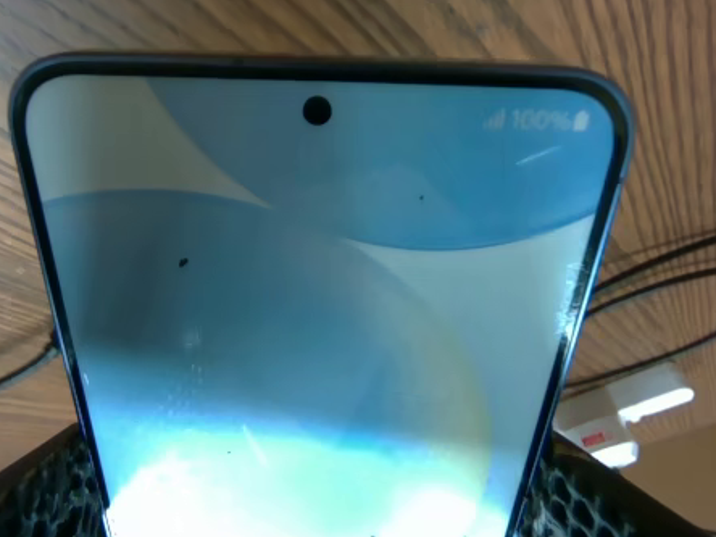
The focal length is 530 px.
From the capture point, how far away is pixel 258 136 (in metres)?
0.064

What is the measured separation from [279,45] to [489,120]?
8.7 centimetres

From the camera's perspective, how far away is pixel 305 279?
72mm

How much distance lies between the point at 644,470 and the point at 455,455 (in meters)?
0.842

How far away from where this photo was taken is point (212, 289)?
72 millimetres

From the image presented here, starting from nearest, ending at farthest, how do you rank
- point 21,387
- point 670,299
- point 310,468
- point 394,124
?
point 394,124
point 310,468
point 21,387
point 670,299

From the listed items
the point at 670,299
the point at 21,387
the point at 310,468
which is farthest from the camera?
the point at 670,299

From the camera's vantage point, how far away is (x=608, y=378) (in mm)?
448

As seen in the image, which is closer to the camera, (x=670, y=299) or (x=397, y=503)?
(x=397, y=503)

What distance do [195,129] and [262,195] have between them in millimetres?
11

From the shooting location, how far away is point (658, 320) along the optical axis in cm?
36.1

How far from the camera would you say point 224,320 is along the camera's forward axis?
74 millimetres

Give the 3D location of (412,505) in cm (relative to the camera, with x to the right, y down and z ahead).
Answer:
(0.9, 4.1, 9.1)

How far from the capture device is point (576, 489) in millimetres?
78

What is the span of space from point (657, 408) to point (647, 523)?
1.504 ft

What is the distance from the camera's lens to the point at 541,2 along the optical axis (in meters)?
0.141

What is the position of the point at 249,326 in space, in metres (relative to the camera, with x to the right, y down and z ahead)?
(-0.016, 0.008, 0.075)

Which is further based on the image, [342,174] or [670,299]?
[670,299]

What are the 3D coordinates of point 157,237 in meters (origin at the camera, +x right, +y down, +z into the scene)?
(-0.027, -0.004, 0.069)

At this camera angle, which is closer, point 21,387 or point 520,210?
point 520,210

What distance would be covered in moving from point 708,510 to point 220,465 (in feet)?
2.809

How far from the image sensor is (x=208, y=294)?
72mm
